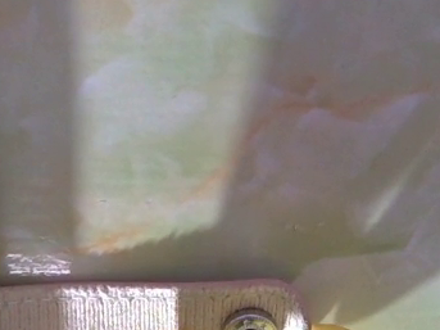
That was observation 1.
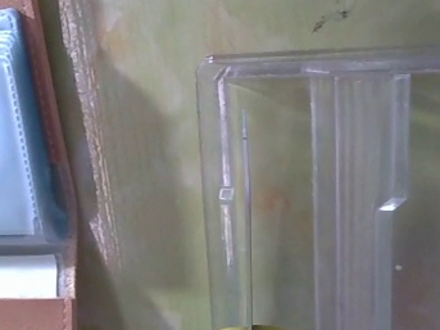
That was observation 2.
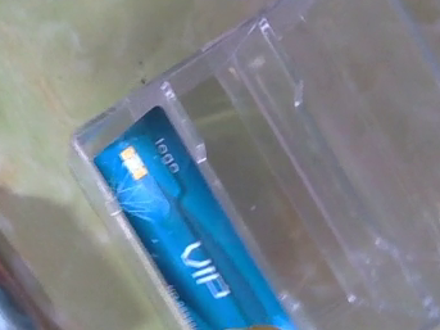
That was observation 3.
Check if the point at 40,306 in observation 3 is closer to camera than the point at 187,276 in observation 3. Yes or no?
No.
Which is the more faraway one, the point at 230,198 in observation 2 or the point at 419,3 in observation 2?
The point at 230,198 in observation 2, it's more distant.
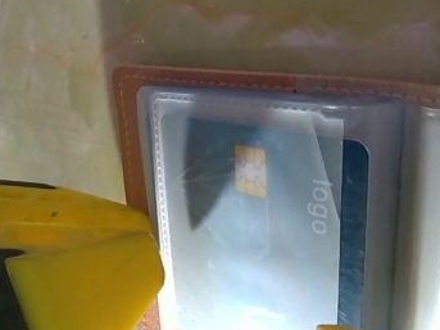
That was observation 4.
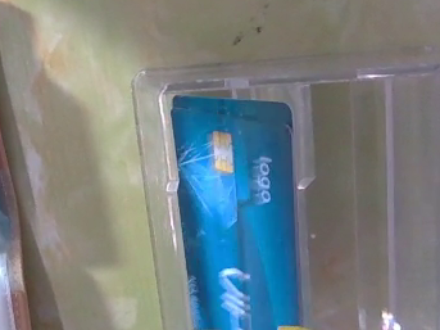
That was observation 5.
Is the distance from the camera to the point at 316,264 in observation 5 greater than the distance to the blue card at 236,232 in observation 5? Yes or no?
Yes.
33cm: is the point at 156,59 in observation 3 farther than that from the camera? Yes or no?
No.
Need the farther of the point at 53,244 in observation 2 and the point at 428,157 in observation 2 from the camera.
The point at 53,244 in observation 2 is more distant.
